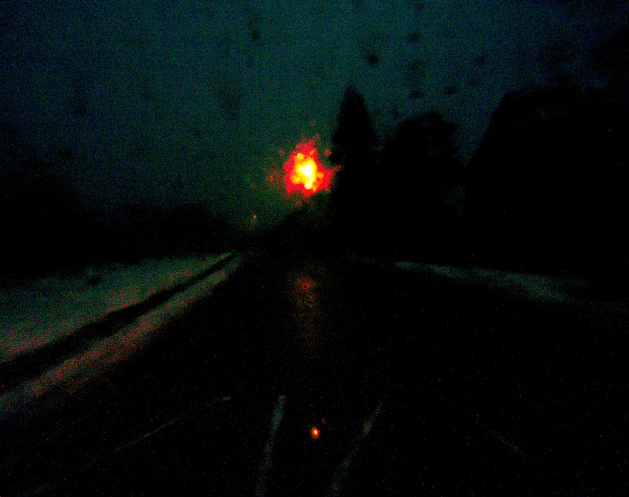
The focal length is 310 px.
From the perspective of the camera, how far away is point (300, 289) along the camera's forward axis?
9831 millimetres

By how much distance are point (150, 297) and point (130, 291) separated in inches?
50.2

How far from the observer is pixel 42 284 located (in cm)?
1803

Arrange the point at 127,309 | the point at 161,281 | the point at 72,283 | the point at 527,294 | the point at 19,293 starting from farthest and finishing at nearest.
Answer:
the point at 72,283, the point at 19,293, the point at 161,281, the point at 527,294, the point at 127,309

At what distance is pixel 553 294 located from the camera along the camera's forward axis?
24.2 ft

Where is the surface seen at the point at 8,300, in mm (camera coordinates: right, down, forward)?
(-12646, 2142, 11438)

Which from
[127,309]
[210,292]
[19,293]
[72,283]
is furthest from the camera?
[72,283]

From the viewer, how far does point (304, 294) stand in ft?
29.3

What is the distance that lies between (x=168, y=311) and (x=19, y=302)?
9.05 metres

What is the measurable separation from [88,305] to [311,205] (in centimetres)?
4668

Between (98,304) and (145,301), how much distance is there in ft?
3.38

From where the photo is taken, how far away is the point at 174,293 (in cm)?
892

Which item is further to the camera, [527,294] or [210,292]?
[210,292]

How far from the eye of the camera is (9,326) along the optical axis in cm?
537

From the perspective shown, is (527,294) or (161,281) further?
(161,281)

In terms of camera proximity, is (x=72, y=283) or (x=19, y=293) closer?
(x=19, y=293)

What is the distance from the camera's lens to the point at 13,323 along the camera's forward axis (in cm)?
579

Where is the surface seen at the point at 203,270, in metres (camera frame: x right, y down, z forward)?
(-5.76, 1.08, 15.20)

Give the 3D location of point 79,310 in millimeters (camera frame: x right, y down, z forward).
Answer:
(-5139, 1337, 6211)

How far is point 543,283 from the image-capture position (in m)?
8.93

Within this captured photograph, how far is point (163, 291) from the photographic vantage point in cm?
900

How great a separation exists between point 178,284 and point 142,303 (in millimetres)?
3148

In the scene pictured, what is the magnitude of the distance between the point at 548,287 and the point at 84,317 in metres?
10.4
